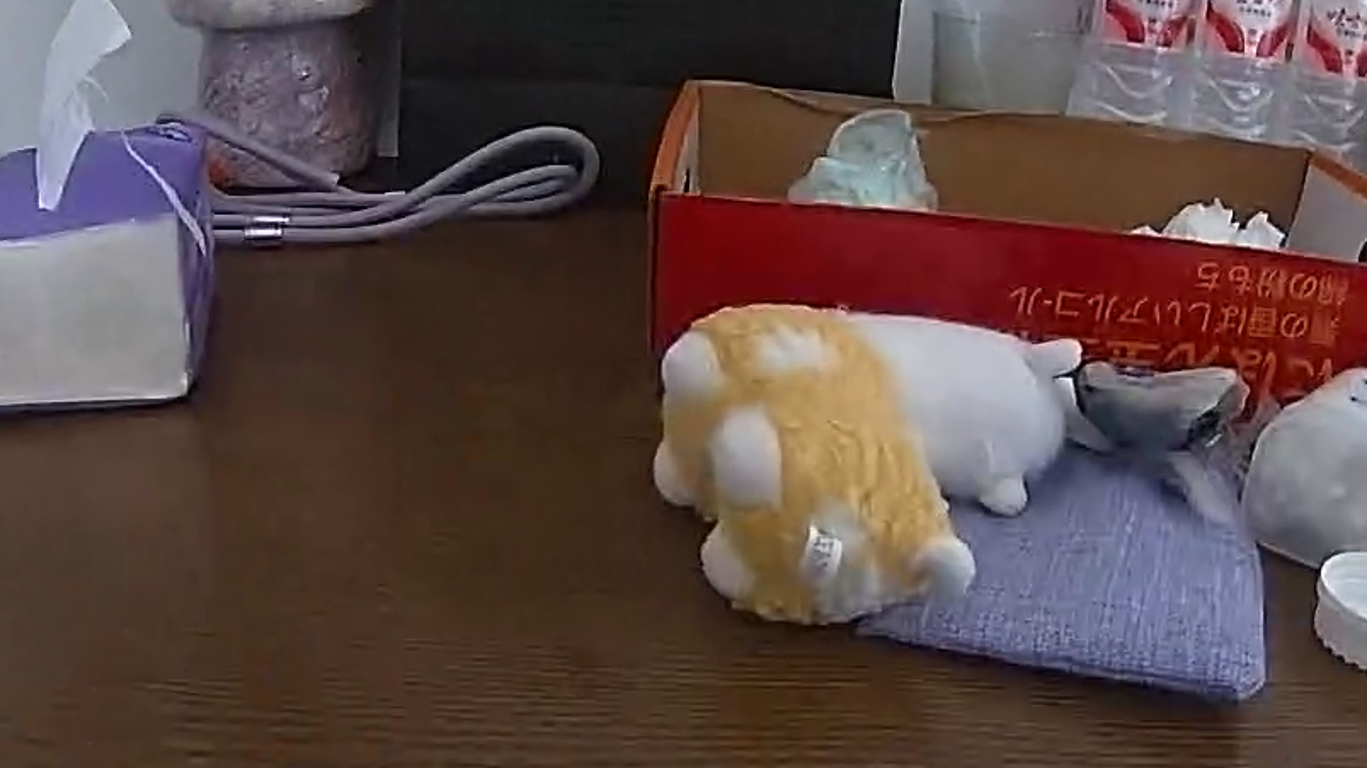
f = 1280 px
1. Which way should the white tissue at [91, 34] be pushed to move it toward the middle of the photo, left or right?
right
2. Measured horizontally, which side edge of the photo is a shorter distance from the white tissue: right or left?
left
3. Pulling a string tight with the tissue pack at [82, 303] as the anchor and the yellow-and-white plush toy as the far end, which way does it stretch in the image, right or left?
right
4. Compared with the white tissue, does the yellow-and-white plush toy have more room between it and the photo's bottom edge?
no
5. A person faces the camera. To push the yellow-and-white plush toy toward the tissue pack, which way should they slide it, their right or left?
right
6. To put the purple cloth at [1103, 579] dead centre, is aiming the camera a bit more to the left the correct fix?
no
